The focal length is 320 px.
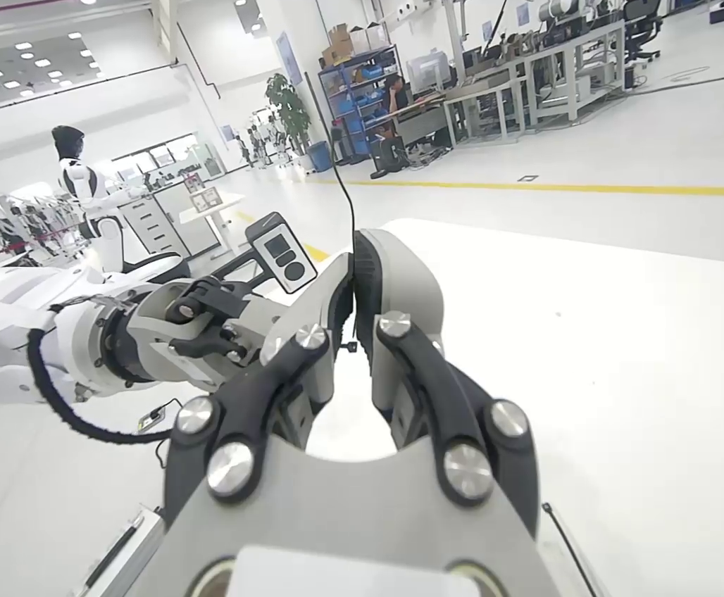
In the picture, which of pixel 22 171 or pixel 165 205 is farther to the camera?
pixel 22 171

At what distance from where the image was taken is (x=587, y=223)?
5.690 feet

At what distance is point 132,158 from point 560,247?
734.0 centimetres

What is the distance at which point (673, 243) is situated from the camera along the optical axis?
1423 millimetres

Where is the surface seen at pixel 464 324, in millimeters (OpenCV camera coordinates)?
(145, 31, 460)

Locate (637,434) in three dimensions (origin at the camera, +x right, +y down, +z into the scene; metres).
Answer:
(0.232, 0.110, 0.296)

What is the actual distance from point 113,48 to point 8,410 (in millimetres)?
6668

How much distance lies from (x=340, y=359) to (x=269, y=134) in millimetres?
6398

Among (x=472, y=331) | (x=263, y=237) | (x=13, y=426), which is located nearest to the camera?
(x=263, y=237)

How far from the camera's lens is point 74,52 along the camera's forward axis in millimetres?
4919

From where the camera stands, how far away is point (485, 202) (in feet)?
7.806

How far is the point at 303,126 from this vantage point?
15.748 feet

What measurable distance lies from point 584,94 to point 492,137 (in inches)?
37.10

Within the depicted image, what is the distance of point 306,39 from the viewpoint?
13.126ft

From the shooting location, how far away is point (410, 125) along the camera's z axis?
3820 millimetres

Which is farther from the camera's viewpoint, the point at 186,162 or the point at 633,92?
the point at 186,162

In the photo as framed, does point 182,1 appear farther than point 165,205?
Yes

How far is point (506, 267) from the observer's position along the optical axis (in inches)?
20.68

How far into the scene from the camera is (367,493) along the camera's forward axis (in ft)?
0.206

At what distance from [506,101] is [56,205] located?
614.9cm

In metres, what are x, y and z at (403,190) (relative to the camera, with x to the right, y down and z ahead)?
(0.445, -1.178, 3.228)

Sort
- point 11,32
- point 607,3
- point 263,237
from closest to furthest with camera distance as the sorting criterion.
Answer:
1. point 263,237
2. point 607,3
3. point 11,32

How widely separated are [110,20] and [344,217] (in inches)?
259.89
